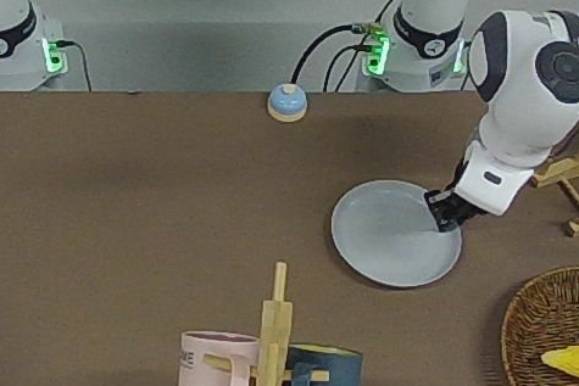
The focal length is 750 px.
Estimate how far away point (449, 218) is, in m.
1.052
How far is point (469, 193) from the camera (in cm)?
89.2
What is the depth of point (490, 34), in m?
0.864
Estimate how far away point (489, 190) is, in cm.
88.9
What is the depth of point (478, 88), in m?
0.882
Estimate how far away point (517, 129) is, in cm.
83.5
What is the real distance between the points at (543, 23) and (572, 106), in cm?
12.2
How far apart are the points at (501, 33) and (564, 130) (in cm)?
13.3
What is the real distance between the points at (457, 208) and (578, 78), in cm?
28.0
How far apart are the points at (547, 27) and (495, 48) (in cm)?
6.2
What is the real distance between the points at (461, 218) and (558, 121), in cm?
29.5
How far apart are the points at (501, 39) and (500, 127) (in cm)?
10.0
